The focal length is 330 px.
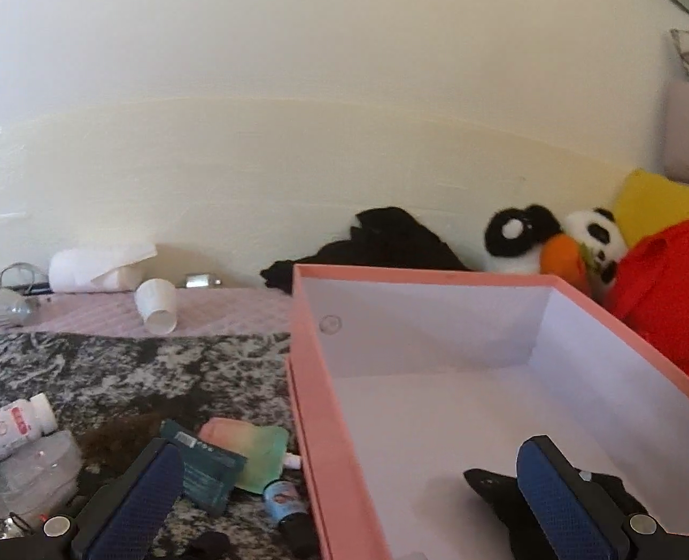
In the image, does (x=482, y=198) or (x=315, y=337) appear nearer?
(x=315, y=337)

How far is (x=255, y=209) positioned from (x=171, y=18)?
1.239 ft

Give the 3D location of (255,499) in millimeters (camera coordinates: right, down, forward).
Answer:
(-67, 162, 244)

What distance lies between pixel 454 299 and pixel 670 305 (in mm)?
297

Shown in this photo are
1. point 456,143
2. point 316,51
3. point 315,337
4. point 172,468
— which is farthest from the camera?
point 456,143

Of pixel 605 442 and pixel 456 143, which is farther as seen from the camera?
pixel 456 143

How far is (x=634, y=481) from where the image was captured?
0.246 m

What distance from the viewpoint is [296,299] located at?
0.306 m

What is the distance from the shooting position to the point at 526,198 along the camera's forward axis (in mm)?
659

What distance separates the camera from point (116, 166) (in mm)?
552

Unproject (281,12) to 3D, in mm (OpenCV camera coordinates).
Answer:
(-100, -435, 498)

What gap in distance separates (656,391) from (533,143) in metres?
0.521

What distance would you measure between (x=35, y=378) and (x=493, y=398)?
1.688ft

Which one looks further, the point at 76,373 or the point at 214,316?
the point at 214,316

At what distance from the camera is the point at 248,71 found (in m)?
0.531

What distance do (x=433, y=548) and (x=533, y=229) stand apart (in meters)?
0.488

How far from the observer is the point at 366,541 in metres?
0.119

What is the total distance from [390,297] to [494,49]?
0.521 meters

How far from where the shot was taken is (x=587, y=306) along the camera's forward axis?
0.342m

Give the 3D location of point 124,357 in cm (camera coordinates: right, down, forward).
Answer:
(-25.4, 8.3, 38.1)

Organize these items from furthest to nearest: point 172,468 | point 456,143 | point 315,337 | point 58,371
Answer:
point 456,143
point 58,371
point 315,337
point 172,468

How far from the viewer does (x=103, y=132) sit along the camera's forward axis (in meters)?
0.527

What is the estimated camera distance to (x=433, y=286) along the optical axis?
0.357 meters
